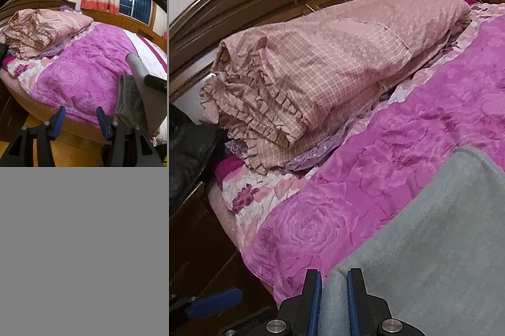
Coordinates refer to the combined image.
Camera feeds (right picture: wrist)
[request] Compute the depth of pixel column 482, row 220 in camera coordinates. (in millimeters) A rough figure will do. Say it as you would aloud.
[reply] one hundred thirty-two millimetres
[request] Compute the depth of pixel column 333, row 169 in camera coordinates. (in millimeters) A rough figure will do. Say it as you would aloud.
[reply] three hundred sixty-four millimetres
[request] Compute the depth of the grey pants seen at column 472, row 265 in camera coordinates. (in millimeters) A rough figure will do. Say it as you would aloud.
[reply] one hundred twenty millimetres
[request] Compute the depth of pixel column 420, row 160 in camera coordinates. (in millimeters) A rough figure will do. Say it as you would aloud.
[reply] three hundred thirty-one millimetres
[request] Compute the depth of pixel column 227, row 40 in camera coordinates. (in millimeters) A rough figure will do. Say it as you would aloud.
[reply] six hundred thirty-three millimetres
